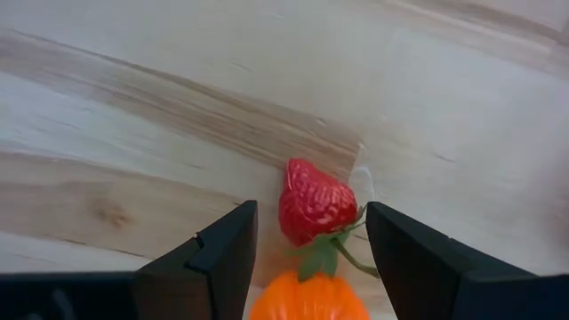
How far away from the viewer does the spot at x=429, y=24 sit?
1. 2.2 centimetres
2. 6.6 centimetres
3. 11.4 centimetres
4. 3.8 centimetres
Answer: 3.
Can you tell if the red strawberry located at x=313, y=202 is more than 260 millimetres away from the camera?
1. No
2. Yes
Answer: 1.
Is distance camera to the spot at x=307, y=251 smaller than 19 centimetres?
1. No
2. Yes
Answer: 2.
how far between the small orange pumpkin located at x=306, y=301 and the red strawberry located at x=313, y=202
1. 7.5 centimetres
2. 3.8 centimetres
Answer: 2.
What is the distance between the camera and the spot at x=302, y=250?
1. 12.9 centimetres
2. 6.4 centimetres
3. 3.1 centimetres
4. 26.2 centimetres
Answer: 1.
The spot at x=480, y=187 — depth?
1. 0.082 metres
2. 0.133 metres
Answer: 2.
